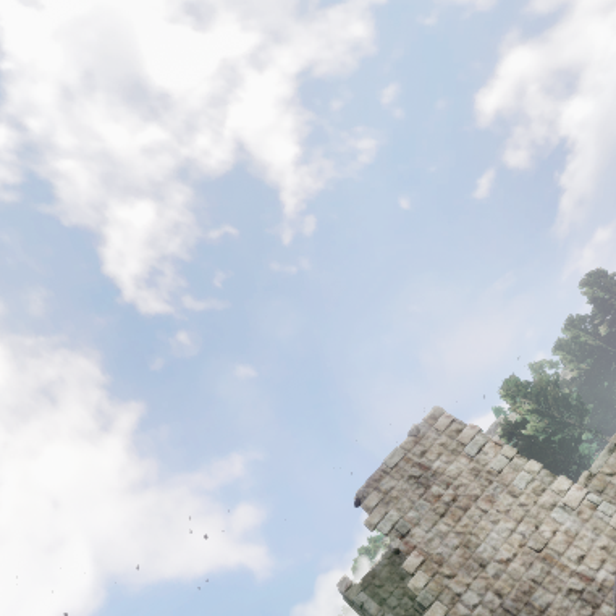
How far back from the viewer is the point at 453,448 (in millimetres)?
15349

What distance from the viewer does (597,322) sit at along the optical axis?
63646 mm

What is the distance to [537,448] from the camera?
48330 mm

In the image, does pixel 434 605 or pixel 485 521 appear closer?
pixel 434 605

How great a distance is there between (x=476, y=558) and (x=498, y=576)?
0.69 m

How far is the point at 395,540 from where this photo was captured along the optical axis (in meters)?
13.7

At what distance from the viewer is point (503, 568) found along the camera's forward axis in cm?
1248

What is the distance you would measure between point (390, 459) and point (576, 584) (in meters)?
5.87

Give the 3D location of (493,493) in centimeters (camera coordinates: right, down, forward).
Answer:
(531, 534, 1400)

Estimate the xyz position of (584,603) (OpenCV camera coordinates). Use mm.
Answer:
(6705, 7159, 11464)

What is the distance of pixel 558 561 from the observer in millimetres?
12287

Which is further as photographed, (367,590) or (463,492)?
(367,590)

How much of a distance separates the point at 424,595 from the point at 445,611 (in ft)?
2.05

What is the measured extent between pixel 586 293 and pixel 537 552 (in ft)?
200

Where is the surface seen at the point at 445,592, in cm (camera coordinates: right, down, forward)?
(359, 740, 1236)

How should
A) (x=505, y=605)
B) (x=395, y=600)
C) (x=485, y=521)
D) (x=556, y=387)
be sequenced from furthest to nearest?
(x=556, y=387), (x=395, y=600), (x=485, y=521), (x=505, y=605)

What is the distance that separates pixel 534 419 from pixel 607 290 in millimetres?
26003

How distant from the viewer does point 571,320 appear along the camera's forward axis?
66705 mm

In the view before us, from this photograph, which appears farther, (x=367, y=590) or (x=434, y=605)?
(x=367, y=590)

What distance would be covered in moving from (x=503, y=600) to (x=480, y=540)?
159 centimetres

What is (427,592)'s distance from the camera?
1238 centimetres

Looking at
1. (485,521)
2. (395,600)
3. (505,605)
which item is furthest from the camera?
(395,600)

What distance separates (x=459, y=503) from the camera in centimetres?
1402
